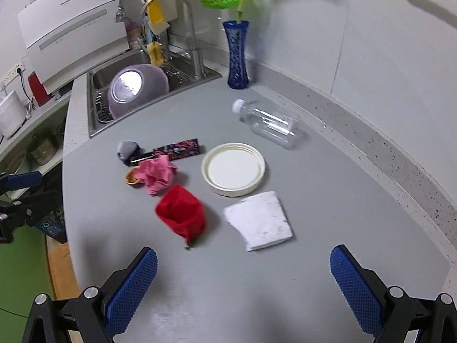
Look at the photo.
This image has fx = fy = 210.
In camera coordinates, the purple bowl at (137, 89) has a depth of 18.2 in.
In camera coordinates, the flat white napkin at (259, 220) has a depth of 10.1 in.
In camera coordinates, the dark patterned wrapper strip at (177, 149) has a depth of 13.1 in.
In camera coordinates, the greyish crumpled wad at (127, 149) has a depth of 12.9 in.
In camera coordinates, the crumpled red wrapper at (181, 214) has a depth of 9.5 in.
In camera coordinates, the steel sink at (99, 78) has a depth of 30.9 in.
